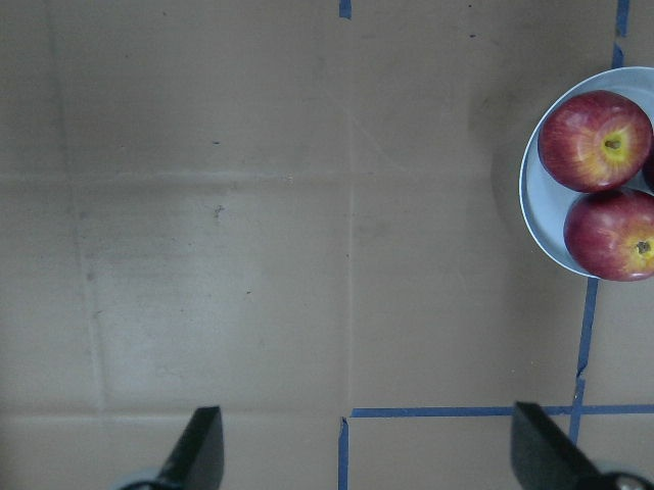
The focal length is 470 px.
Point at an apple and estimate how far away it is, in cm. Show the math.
Pixel: (596, 137)
Endpoints: (563, 102), (627, 180)
Size in pixels = sqrt((627 - 563)^2 + (180 - 102)^2) = 101 px
Actual size: about 7.7 cm
Distance = focal length * actual size / size in pixels = 470 * 7.7 / 101 = 35.8 cm
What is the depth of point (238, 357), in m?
0.468
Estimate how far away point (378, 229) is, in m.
0.440
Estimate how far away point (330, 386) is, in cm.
47.6
